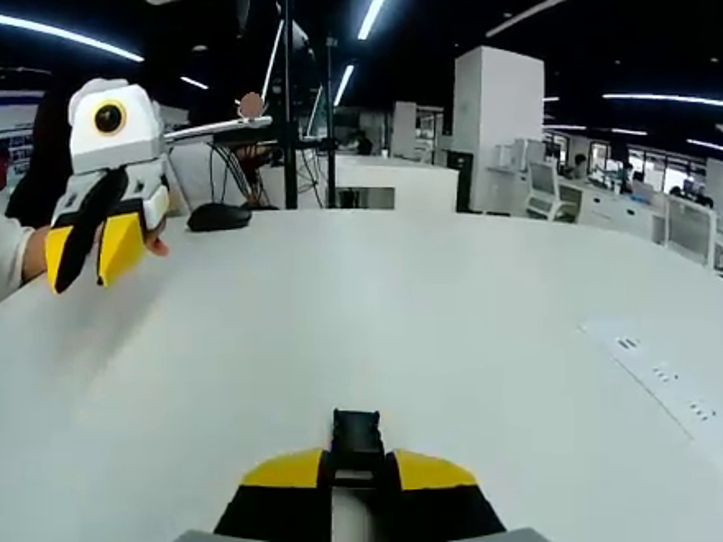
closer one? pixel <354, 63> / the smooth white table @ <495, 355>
the smooth white table @ <495, 355>
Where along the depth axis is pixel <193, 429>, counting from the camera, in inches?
5.1 in
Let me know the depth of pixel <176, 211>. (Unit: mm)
1219 mm
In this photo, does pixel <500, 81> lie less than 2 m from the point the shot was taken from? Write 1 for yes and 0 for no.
0
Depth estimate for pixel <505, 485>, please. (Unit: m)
0.105 m
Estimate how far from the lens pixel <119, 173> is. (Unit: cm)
21.2 cm
